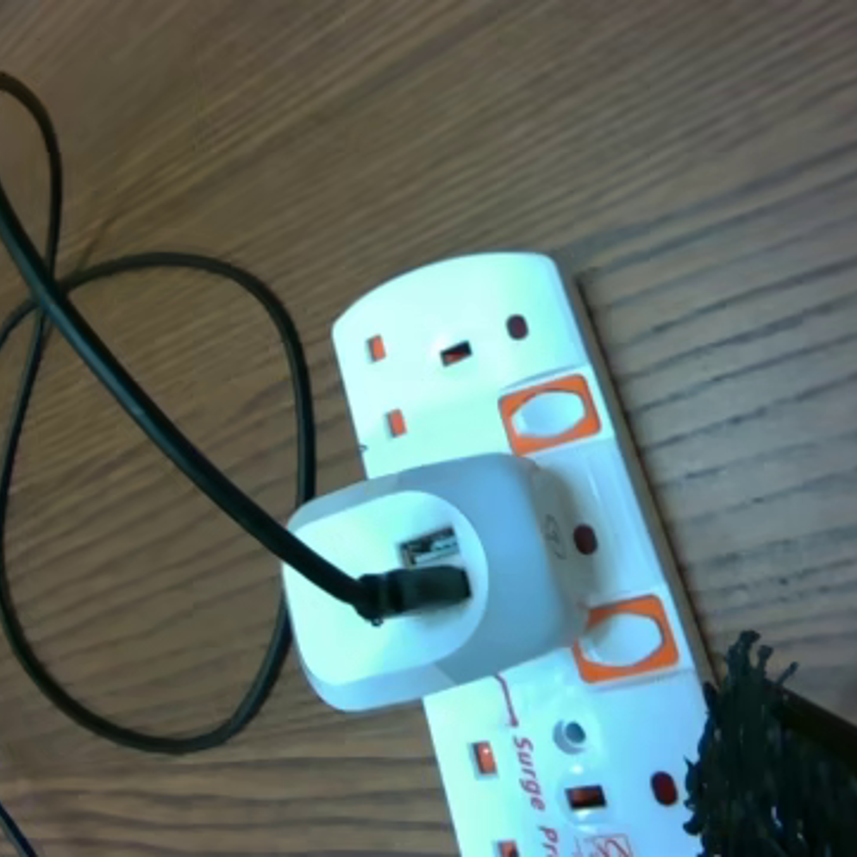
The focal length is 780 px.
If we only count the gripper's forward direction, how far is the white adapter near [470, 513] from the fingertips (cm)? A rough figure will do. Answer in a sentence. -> Only counting the approach direction, the white adapter near [470, 513] is forward of the fingertip plane by 7 centimeters.
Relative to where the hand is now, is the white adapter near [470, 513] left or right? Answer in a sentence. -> In the photo, the white adapter near [470, 513] is found to the right of the gripper.
